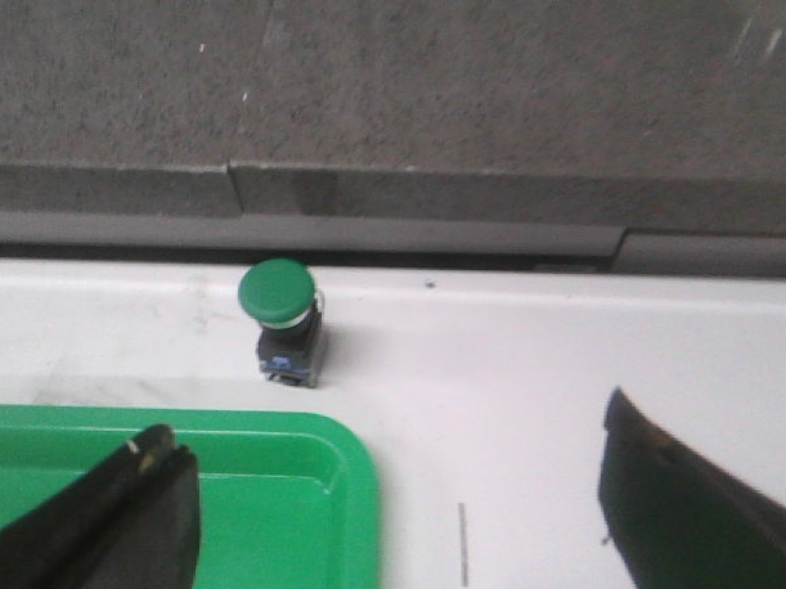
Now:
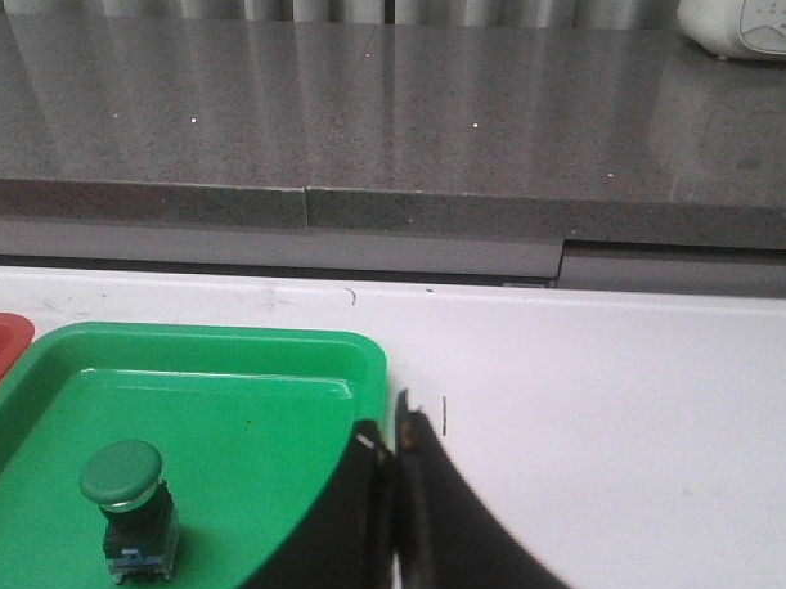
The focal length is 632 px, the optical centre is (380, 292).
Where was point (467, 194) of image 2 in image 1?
[489, 171]
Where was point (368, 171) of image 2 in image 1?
[329, 118]
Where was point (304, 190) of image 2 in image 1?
[226, 170]
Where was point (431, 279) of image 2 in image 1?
[430, 262]
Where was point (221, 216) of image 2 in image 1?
[105, 203]
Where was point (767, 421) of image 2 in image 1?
out of view
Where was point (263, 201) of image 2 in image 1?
[164, 184]
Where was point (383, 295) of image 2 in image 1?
[363, 298]
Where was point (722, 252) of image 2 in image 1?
out of view
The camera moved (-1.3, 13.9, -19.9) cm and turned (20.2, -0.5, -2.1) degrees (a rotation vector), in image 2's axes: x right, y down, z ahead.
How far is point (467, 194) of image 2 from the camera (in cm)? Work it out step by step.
In image 1: (489, 171)
Lens distortion: small
With the camera's turn undone = (489, 171) rotated by (-20.2, 0.5, 2.1) degrees = (495, 400)
Shift in y = 400 − 194 = 206 px
Pixels from centre = 400 − 292 = 108 px
Depth = (focal length × move down − pixels from centre × move ahead) ÷ shift = (632 × 13.9 − 108 × (-19.9)) ÷ 206 = (8784.8 − (-2149.2)) ÷ 206 = 10934 ÷ 206 = 53.1 cm
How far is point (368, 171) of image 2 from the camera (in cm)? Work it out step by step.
In image 1: (329, 118)
Lens distortion: small
With the camera's turn undone = (329, 118) rotated by (-20.2, 0.5, 2.1) degrees = (338, 344)
Shift in y = 344 − 171 = 173 px
Pixels from centre = 344 − 292 = 52 px
Depth = (focal length × move down − pixels from centre × move ahead) ÷ shift = (632 × 13.9 − 52 × (-19.9)) ÷ 173 = (8784.8 − (-1034.8)) ÷ 173 = 9819.6 ÷ 173 = 56.8 cm
